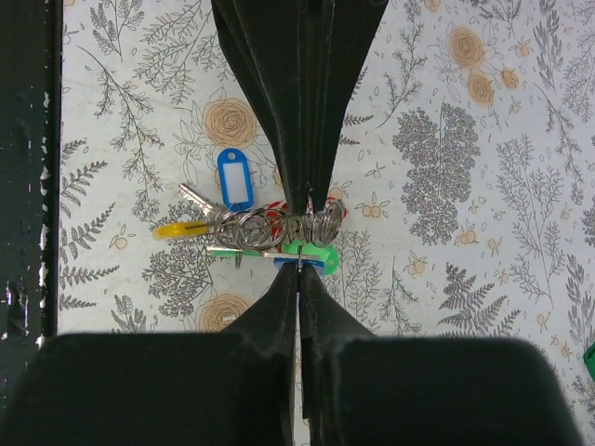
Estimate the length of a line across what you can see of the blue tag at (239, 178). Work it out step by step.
Real span ~ 2.1 cm
Edges: (221, 181), (249, 177)
Span in the image = sqrt((249 - 221)**2 + (181 - 177)**2) = 28 px
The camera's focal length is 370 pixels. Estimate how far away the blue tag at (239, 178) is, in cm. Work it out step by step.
Depth = focal length * real span / span in the image = 370 * 2.1 / 28 = 27.8 cm
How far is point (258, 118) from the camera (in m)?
0.14
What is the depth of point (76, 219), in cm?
24.0
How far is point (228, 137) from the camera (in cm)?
27.2
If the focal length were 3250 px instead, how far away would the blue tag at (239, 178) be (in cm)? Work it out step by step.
Depth = focal length * real span / span in the image = 3250 * 2.1 / 28 = 243.8 cm
